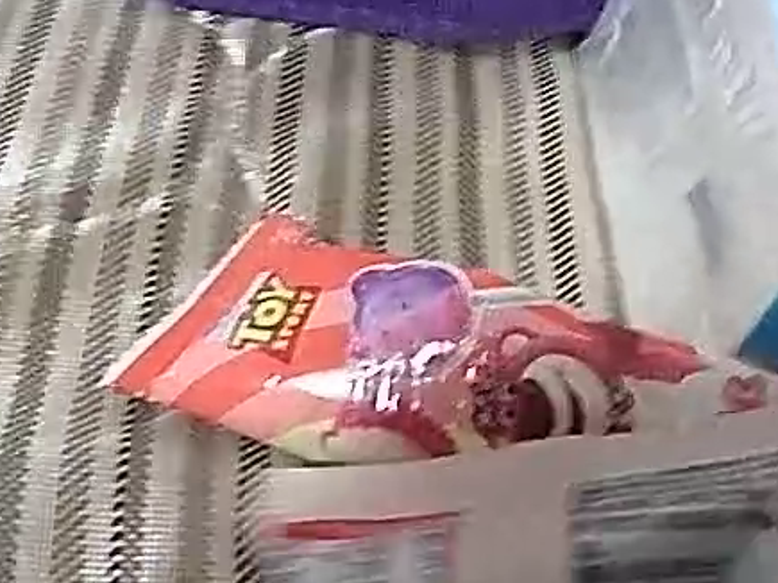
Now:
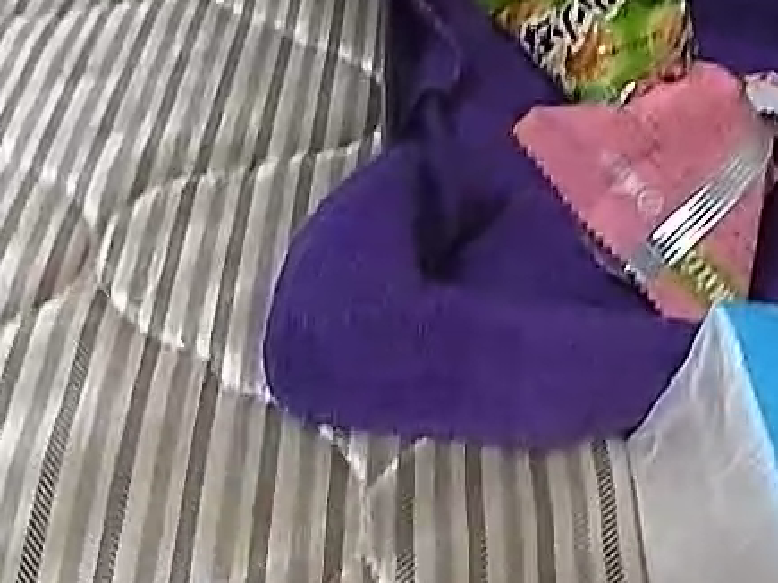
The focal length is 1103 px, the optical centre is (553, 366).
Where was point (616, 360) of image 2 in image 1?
out of view
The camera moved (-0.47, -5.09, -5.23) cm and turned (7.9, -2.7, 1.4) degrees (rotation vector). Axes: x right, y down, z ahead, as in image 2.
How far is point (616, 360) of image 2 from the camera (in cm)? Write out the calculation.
In image 1: out of view, so can't triangulate
Depth ≈ 24.3 cm
